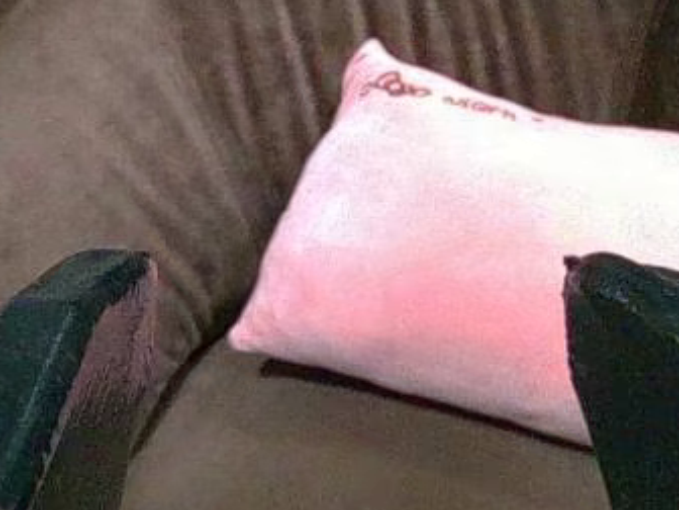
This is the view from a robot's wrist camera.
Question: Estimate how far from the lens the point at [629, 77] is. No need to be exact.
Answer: Maybe 0.68 metres.

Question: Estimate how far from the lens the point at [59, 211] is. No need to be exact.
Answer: Maybe 0.56 metres.

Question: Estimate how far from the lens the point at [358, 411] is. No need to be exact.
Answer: Maybe 0.61 metres.

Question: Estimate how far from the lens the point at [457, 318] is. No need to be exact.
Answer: Maybe 0.54 metres.

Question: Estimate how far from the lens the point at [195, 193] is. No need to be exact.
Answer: Maybe 0.66 metres.

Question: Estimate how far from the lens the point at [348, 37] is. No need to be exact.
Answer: Maybe 0.68 metres.

